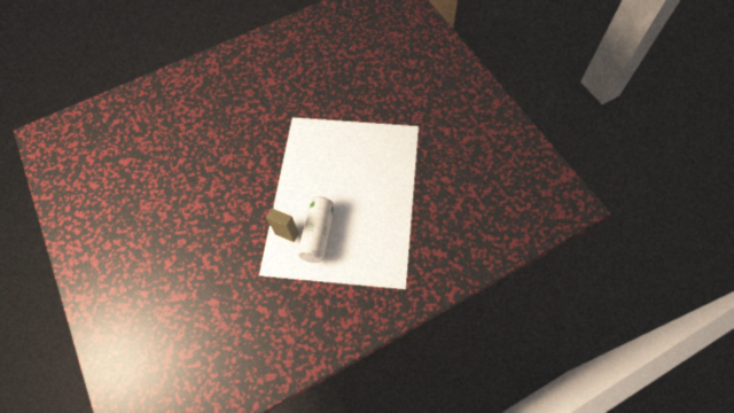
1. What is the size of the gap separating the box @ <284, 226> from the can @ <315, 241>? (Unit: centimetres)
1.4 centimeters
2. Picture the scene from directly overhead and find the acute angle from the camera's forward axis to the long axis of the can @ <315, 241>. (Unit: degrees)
14 deg
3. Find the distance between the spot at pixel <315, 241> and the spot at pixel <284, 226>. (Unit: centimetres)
7.0 centimeters
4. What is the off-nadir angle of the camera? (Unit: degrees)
26 deg
